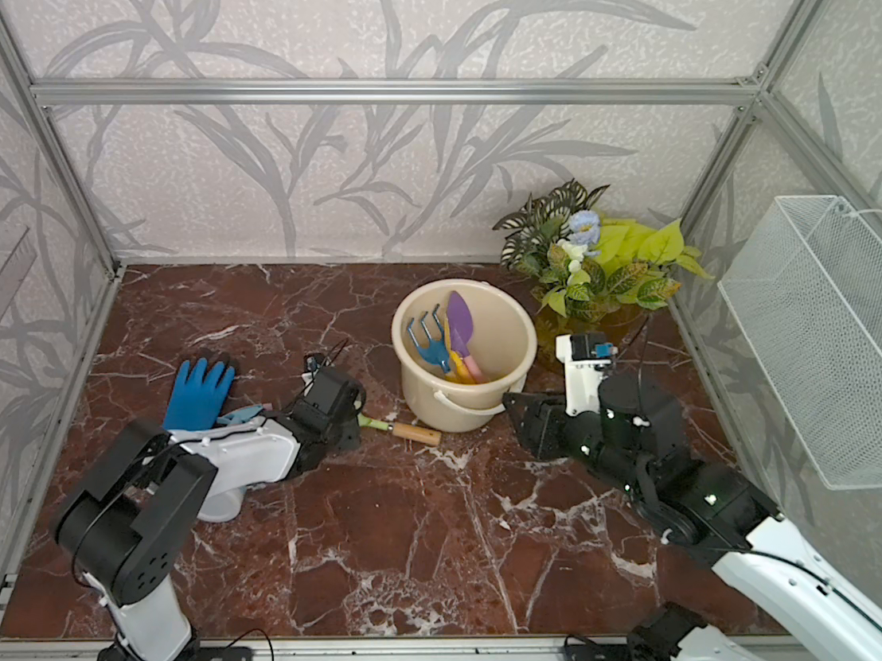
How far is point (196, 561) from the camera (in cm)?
85.0
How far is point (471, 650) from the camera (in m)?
0.784
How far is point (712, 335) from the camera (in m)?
1.139
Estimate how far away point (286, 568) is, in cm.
84.1
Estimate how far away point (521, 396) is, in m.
0.695
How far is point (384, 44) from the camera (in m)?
0.926
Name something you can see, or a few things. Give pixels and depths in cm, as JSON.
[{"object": "potted green plant", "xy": [591, 268], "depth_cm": 92.2}]
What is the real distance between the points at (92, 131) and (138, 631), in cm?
82.4
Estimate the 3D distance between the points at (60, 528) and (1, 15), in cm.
77.5
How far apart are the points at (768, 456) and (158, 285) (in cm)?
115.4
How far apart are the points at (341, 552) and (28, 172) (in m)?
0.809
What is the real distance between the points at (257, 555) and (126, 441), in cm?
42.3
